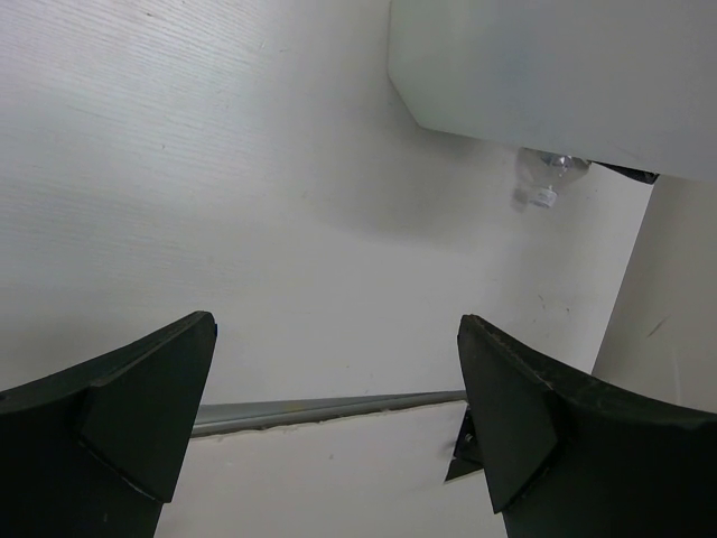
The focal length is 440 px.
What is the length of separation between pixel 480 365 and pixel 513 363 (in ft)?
0.09

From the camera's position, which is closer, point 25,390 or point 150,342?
point 25,390

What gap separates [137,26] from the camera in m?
0.29

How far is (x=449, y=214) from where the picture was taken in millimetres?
493

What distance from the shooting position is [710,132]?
213 millimetres

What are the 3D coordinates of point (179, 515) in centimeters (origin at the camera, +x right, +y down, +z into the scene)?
(-15.7, 22.3, 40.2)

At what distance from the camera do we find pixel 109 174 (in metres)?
0.30

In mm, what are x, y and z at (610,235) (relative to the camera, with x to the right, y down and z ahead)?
(418, -60, 701)

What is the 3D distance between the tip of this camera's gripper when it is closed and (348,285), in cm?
29.3

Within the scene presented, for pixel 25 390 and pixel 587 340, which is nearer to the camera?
pixel 25 390

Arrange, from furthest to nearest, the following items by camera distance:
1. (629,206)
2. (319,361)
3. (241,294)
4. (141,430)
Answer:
(629,206), (319,361), (241,294), (141,430)

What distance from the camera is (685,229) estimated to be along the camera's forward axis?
2.434ft

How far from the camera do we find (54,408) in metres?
0.07

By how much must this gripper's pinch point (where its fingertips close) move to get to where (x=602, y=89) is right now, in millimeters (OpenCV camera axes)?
(145, -119, 92)

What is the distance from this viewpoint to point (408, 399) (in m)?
0.54

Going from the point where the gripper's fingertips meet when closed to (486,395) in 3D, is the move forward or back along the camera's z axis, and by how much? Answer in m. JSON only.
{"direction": "back", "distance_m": 0.030}

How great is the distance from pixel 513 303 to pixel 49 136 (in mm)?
544

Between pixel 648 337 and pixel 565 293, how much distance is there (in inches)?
9.85

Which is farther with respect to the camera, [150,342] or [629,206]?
[629,206]

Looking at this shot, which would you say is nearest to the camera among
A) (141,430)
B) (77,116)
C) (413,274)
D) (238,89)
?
(141,430)

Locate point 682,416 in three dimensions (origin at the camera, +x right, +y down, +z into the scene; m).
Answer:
(0.050, 0.021, 0.065)

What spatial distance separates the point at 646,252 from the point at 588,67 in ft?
2.25

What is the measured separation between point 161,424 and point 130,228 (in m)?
0.25

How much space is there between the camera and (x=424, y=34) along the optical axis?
0.35 metres

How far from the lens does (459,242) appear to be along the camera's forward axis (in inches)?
20.20

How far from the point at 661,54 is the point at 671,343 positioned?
71.9 centimetres

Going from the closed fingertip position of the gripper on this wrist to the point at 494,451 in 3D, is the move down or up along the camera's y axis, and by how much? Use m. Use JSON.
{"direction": "down", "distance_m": 0.030}
